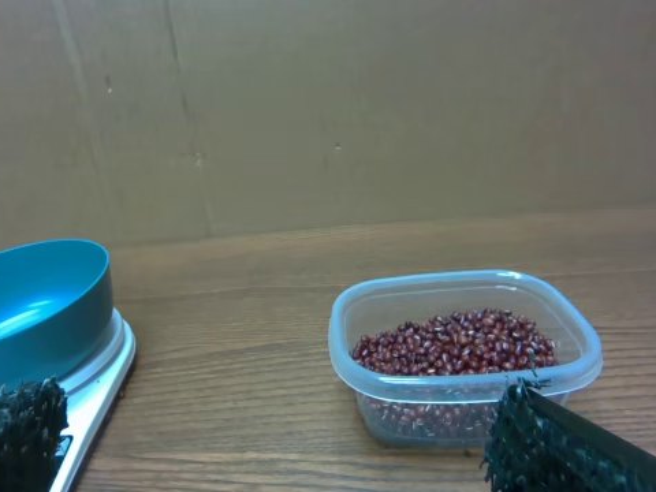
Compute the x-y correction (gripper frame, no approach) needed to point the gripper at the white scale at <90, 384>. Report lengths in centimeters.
It's 15.5cm to the left and 17.7cm down in the gripper's frame.
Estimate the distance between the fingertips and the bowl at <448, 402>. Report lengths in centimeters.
Approximately 18.1cm.
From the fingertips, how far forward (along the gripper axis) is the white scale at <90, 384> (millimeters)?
Close to 201mm.
